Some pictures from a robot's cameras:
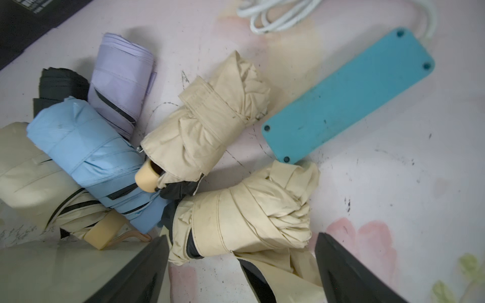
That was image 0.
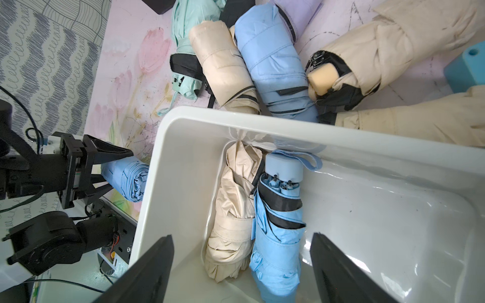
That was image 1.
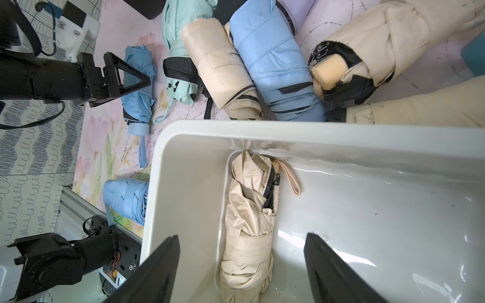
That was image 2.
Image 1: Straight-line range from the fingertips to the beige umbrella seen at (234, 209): 12.9 cm.
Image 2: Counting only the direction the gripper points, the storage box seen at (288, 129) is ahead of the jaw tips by 3.2 cm.
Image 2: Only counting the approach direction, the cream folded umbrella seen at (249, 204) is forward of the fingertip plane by 8.8 cm.
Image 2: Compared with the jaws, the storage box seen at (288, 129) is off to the right.
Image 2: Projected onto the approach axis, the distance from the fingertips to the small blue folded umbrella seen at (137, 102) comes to 27.8 cm.
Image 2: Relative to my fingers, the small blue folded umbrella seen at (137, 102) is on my left.
